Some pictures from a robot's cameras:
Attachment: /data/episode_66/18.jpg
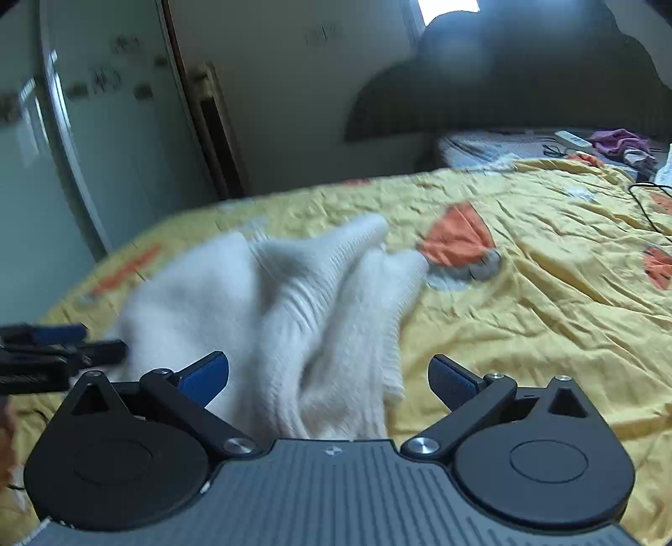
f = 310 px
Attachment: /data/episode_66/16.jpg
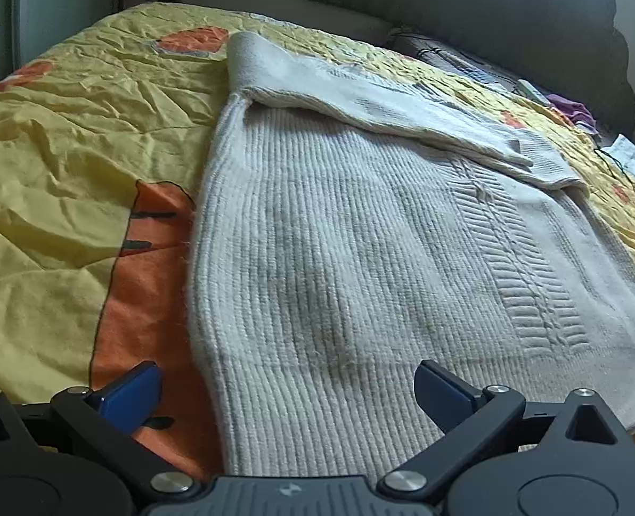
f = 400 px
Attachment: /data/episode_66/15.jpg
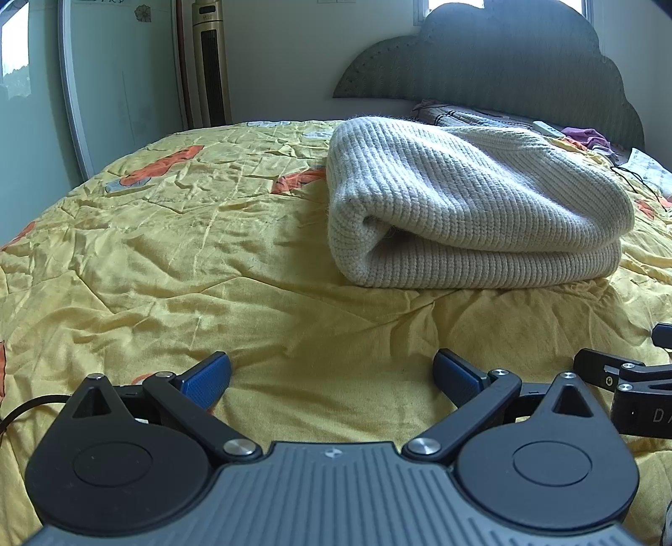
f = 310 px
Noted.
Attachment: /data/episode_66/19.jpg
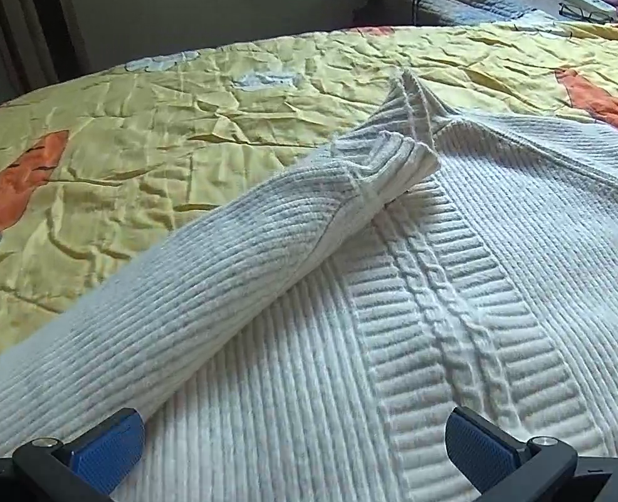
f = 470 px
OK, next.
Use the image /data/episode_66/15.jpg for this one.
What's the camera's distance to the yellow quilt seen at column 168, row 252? 0.224 m
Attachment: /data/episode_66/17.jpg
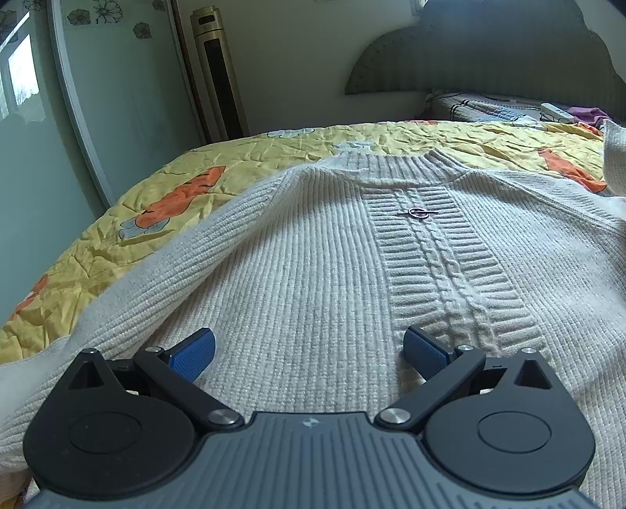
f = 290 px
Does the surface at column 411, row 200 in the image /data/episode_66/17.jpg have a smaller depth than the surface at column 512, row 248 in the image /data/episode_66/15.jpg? No
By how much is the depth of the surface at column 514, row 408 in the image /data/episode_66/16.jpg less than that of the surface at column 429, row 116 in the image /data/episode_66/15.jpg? 0.989 m
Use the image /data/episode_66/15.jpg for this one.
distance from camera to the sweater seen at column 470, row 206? 0.166 m
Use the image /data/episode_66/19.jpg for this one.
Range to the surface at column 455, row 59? 0.502 m
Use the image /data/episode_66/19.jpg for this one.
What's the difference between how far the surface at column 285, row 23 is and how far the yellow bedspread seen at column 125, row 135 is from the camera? 0.911 m
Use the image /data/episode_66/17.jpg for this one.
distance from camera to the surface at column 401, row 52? 1.047 m
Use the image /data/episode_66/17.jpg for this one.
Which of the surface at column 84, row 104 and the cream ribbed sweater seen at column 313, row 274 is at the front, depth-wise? The cream ribbed sweater seen at column 313, row 274
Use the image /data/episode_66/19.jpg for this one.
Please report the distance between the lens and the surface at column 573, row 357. 0.182 m
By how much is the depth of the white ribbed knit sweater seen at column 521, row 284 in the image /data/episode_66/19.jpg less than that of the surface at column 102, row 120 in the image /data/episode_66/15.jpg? 0.501 m
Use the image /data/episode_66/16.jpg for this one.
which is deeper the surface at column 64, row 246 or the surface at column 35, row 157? The surface at column 35, row 157
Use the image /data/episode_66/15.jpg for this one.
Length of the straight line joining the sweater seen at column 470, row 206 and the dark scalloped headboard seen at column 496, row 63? 1.553 m
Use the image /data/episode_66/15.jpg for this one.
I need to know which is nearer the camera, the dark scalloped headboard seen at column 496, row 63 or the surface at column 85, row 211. The surface at column 85, row 211
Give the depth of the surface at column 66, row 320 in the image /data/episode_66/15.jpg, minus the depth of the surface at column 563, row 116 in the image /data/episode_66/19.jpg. -0.202 m
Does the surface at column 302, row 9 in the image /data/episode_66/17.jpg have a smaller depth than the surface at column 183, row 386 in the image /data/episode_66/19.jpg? No
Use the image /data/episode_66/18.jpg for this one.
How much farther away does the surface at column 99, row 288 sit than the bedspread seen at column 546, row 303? 0.304 m
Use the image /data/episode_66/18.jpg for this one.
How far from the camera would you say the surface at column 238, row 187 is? 1.395 m
